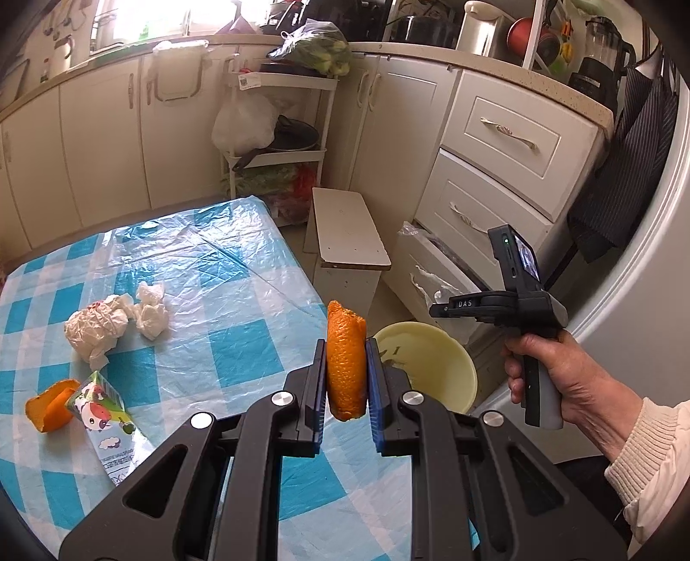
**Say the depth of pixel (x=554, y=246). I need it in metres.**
0.458 m.

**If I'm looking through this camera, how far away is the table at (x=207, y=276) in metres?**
0.260 m.

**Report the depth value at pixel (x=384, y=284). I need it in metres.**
0.929 m.

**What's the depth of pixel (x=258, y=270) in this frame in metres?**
0.280 m.

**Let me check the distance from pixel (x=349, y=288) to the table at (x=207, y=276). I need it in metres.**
0.443 m.

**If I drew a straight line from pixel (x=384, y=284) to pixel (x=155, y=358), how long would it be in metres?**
0.810 m.

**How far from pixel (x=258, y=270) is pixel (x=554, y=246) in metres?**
0.603 m.

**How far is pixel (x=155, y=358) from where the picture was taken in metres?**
0.183 m.

